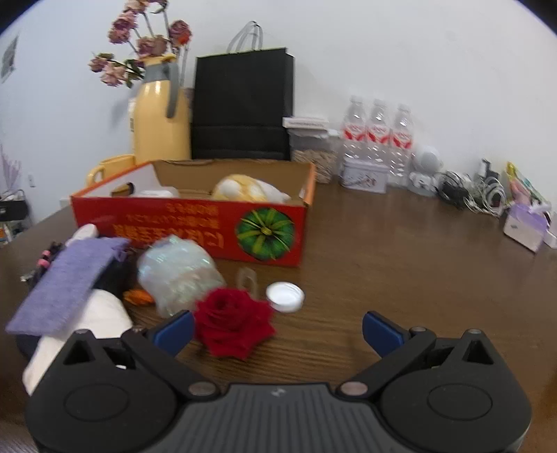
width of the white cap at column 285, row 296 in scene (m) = 0.032
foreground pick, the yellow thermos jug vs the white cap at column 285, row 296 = white cap
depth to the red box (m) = 0.257
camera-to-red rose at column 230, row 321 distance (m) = 0.164
